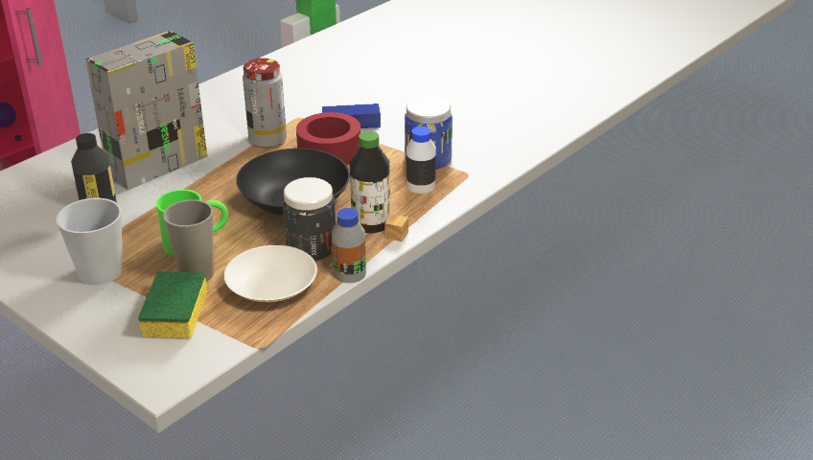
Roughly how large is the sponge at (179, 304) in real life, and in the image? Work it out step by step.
Actual size ≈ 7.7 cm
Endpoints: (144, 303), (202, 305)
Apparent size = √((202 − 144)² + (305 − 303)²) = 58 px
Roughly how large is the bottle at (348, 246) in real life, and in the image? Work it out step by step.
Actual size ≈ 11.0 cm
Endpoints: (347, 208), (350, 282)
Apparent size = √((350 − 347)² + (282 − 208)²) = 74 px
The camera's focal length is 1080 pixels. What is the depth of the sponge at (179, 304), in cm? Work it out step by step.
Distance = focal length × actual size / apparent size = 1080 × 7.7 / 58 = 143.4 cm
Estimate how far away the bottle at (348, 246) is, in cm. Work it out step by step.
Distance = focal length × actual size / apparent size = 1080 × 11.0 / 74 = 160.5 cm
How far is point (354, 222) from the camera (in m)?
1.517
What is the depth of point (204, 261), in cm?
154.1
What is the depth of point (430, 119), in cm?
176.5
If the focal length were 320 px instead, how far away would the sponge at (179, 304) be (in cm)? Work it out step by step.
Distance = focal length × actual size / apparent size = 320 × 7.7 / 58 = 42.5 cm
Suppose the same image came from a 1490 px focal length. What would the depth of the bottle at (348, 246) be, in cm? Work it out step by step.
Distance = focal length × actual size / apparent size = 1490 × 11.0 / 74 = 221.5 cm
